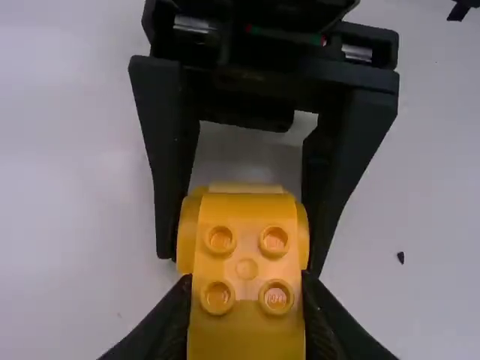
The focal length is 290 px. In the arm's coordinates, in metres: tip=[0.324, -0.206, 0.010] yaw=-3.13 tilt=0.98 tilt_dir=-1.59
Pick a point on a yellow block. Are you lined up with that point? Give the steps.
Yellow block: at (242, 241)
Where the gripper would land if lowered straight down: (247, 289)
Error right in the picture ≈ -0.002 m
Error up in the picture ≈ 0.011 m
Picture right, in the arm's axes = (cos(yaw), sin(yaw)) = (cos(-3.13), sin(-3.13)) = (-1.000, -0.012)
Picture up, in the arm's axes = (-sin(yaw), cos(yaw)) = (0.012, -1.000)
Move = error right * picture right + error up * picture up = -0.002 * (-1.000, -0.012) + 0.011 * (0.012, -1.000) = (0.002, -0.011) m
Target = tip + move = (0.324, -0.206) + (0.002, -0.011) = (0.326, -0.217) m
Length of the move = sqrt(0.002^2 + (-0.011)^2) = 0.011 m
Lined up (within 0.02 m)? 0.011 < 0.02, so yes
